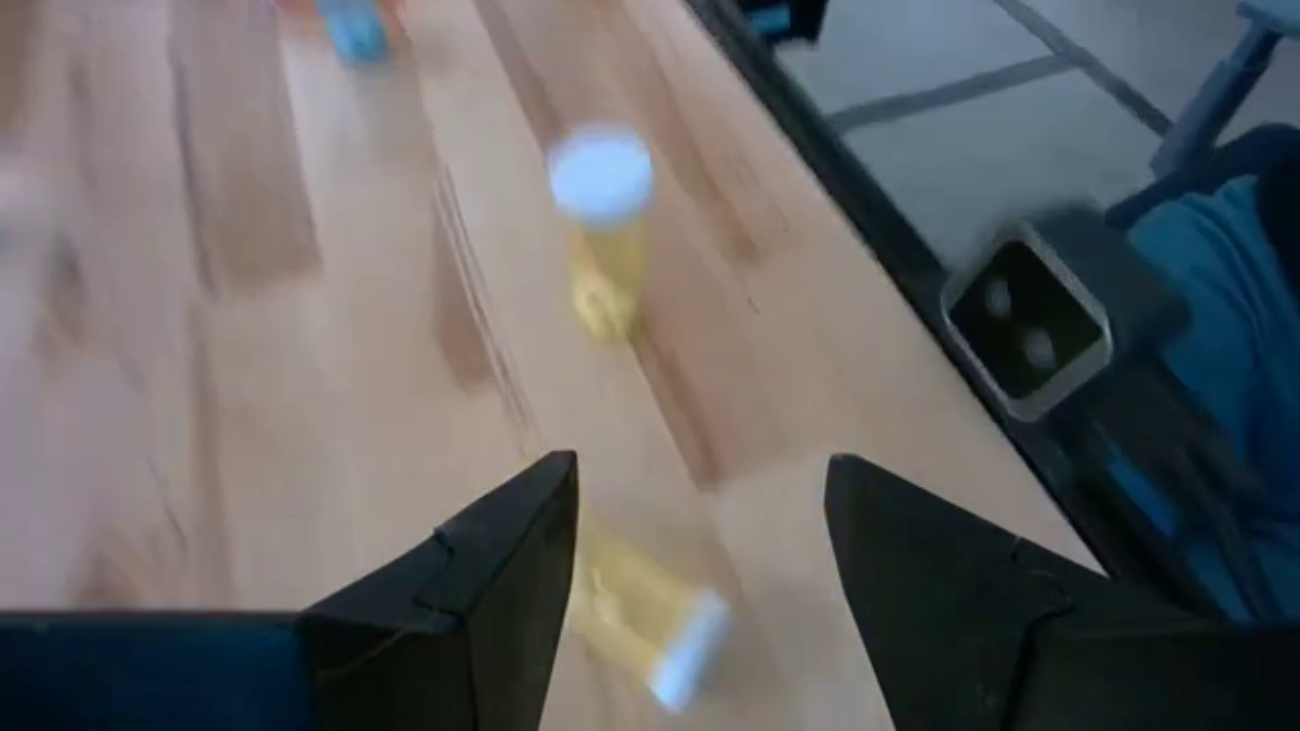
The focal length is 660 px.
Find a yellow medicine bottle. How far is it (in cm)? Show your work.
Position in the image: (634, 606)
Opposite edges: (608, 660), (662, 567)
Apparent span = sqrt((662 - 608)**2 + (660 - 567)**2) = 108 px
Real span ~ 2.7 cm
Distance from the camera = focal length * real span / apparent span = 660 * 2.7 / 108 = 16.5 cm
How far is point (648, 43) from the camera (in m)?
0.298
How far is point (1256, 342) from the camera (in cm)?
39.4
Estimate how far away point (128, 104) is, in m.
0.267
